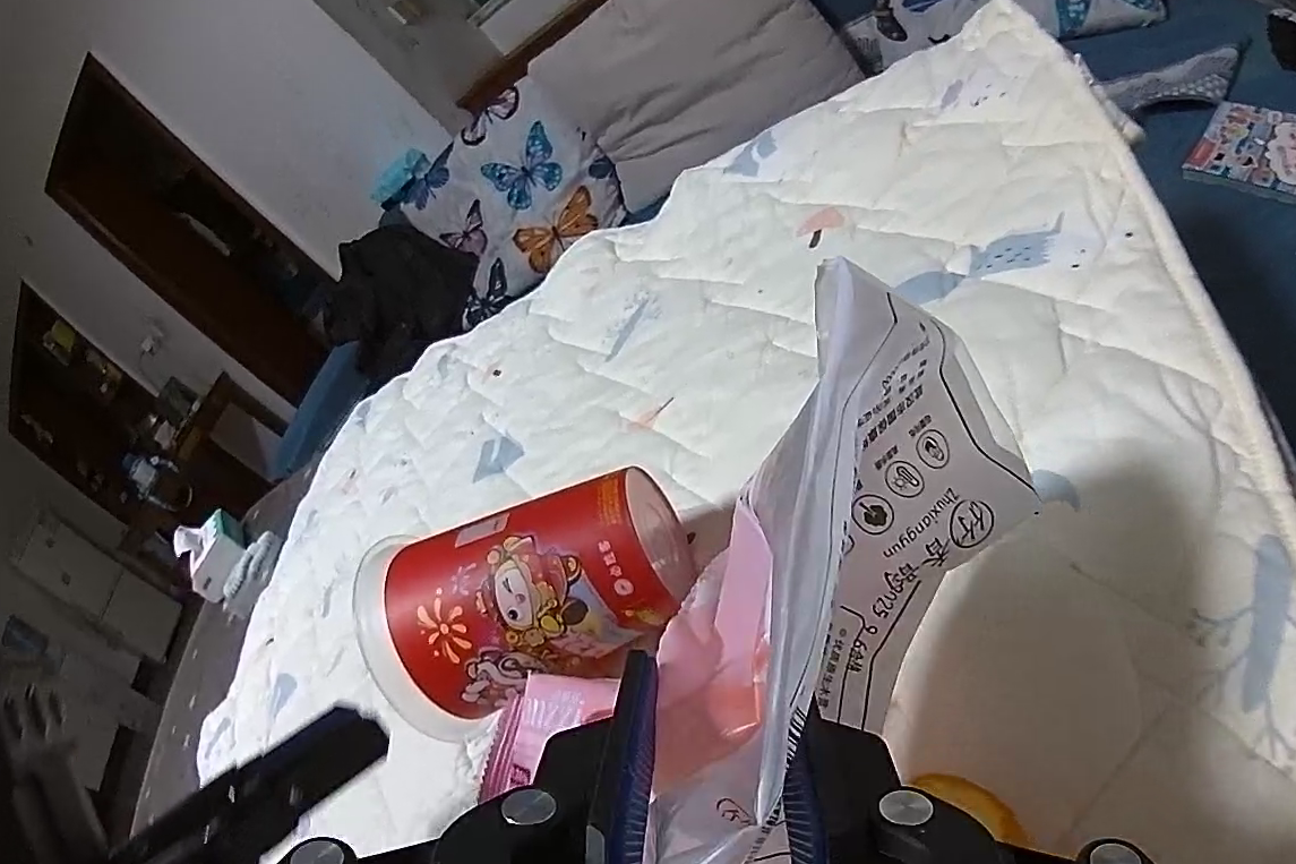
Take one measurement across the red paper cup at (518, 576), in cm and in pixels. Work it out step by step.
Actual span ≈ 6.1 cm
Endpoints: (498, 512), (549, 674)
Span in pixels = sqrt((549 - 498)^2 + (674 - 512)^2) = 170 px
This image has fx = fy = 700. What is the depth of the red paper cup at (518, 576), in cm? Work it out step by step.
Depth = focal length * actual span / span in pixels = 700 * 6.1 / 170 = 25.1 cm
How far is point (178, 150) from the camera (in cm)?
162.9
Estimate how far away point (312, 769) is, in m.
0.175
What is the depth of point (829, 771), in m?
0.086
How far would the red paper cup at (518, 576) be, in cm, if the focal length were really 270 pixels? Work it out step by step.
Depth = focal length * actual span / span in pixels = 270 * 6.1 / 170 = 9.7 cm
